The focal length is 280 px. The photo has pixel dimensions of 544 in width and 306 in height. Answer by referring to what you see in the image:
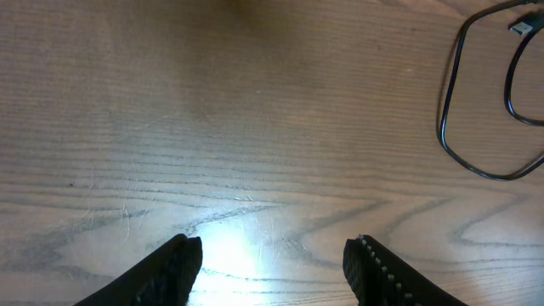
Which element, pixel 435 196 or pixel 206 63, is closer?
pixel 206 63

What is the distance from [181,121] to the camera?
0.215 metres

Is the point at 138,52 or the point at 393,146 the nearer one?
the point at 138,52

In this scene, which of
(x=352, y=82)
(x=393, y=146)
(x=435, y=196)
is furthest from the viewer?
(x=435, y=196)

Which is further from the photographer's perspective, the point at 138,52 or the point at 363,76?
the point at 363,76

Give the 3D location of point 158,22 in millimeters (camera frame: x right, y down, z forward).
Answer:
(-84, -95, 199)

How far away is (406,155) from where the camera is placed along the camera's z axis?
0.895 ft

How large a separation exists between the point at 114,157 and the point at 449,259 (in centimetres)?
35.8

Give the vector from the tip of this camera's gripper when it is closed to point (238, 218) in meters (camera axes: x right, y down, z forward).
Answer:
(-0.030, 0.023, 0.146)

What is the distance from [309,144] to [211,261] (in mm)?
134

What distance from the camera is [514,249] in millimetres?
336

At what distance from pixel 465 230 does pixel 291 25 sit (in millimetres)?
293

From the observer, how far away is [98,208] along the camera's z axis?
211 mm

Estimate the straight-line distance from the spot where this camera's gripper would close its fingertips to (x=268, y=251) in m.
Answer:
0.168

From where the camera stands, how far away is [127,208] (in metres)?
0.217

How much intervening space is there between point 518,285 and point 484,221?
0.386 feet

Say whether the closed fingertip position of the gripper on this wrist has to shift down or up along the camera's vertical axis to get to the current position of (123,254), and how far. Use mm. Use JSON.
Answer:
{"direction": "down", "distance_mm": 48}

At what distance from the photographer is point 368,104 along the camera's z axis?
0.252 meters

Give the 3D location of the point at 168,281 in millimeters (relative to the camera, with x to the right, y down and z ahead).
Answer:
(-29, 35, 75)

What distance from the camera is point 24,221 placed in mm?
200

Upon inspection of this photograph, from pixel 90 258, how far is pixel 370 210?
0.249 m

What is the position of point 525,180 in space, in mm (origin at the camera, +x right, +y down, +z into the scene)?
(295, 32, 320)

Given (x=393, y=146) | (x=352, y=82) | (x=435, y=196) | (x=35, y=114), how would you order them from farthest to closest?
(x=435, y=196)
(x=393, y=146)
(x=352, y=82)
(x=35, y=114)

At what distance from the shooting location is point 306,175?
0.820 feet

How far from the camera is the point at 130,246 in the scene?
22.3 cm

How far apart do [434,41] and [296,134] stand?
161mm

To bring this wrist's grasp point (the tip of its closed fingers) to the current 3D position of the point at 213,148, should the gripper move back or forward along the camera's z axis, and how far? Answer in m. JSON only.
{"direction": "forward", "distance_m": 0.130}
